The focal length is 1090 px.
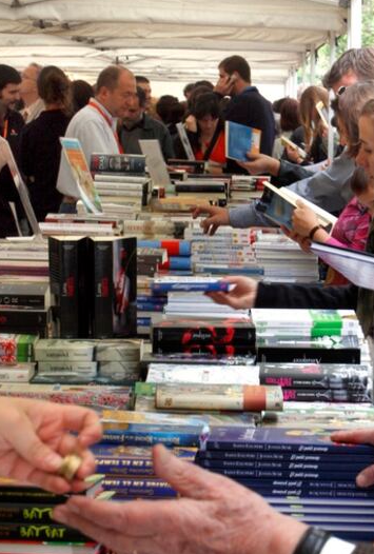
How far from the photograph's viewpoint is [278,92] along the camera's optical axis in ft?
73.8

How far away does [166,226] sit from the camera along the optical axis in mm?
4457

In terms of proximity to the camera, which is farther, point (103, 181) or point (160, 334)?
point (103, 181)

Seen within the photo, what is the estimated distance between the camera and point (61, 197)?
672 centimetres

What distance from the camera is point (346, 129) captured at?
3607 mm

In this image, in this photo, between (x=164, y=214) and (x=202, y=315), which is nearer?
(x=202, y=315)

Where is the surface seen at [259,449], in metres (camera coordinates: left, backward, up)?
(-0.12, -1.73, -0.27)

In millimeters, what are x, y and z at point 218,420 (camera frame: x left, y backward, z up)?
(-60, -2057, -273)

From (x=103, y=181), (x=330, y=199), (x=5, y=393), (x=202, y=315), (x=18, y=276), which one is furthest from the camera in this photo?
(x=103, y=181)

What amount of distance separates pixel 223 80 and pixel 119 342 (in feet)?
17.9

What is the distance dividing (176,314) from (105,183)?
9.08 feet

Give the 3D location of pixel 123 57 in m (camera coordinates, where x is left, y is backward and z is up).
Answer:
(0.77, -13.35, 2.69)

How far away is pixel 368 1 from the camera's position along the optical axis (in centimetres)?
729

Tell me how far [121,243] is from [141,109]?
19.5 ft

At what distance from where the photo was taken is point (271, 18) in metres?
8.08

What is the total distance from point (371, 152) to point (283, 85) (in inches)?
666

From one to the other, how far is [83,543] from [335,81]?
10.9 feet

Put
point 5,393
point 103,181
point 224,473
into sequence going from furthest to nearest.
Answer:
point 103,181, point 5,393, point 224,473

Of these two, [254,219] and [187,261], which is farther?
[254,219]

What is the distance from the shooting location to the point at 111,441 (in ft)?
6.28

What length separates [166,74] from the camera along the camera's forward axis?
17140 mm

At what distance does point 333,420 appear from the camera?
6.66ft

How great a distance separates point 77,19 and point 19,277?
502 cm
